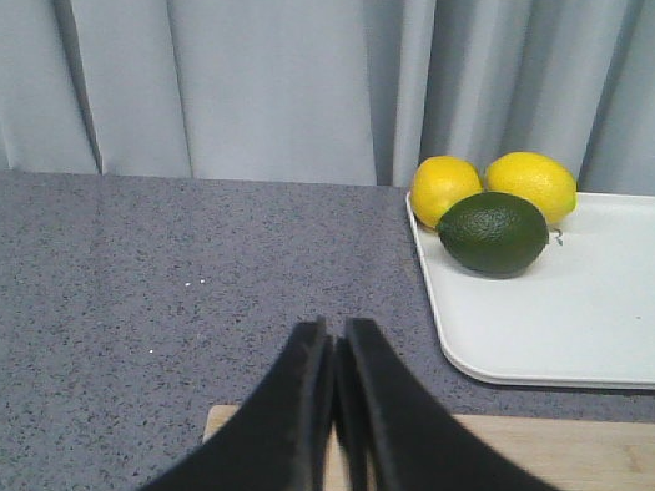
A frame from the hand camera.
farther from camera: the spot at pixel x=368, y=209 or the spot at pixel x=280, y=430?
The spot at pixel x=368, y=209 is the more distant one.
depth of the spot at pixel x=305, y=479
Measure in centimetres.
Roughly 7.0 centimeters.
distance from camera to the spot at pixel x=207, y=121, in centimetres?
The depth is 59.1 centimeters.
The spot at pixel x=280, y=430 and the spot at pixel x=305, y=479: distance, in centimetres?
Straight line: 1.0 centimeters.
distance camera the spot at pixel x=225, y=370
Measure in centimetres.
Around 40.1 centimeters.
